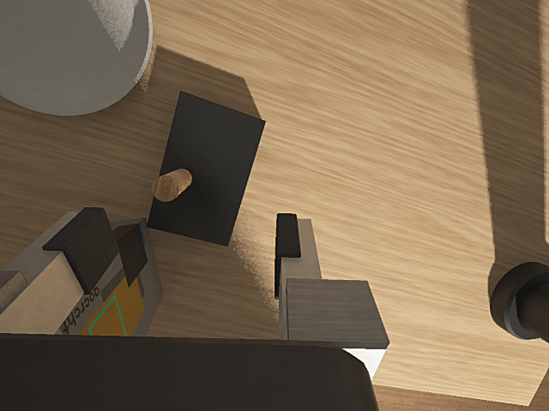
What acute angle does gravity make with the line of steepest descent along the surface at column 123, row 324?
approx. 0 degrees
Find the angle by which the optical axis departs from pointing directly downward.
approx. 15 degrees
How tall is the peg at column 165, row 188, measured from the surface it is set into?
approx. 6 centimeters
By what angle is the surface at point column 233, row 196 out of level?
approx. 0 degrees
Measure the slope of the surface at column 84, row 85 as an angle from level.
approx. 0 degrees
